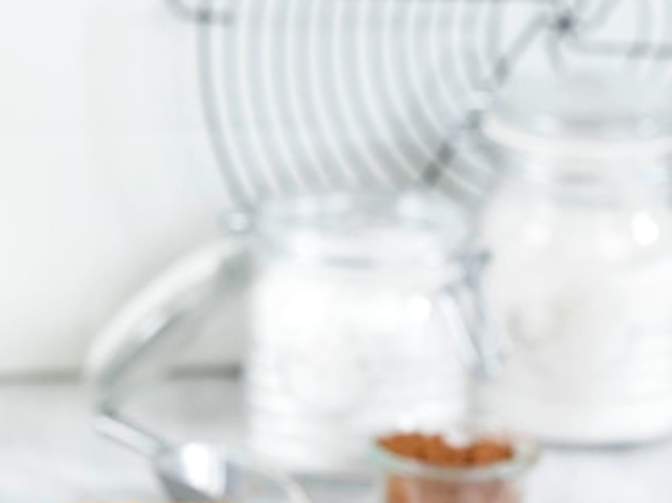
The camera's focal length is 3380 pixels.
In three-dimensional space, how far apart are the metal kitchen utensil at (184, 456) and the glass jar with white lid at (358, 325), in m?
0.09 m.
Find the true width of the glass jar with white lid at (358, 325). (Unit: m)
0.11 m.
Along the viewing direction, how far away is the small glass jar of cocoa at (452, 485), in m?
1.41 m.
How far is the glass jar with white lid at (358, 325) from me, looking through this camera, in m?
1.46 m.
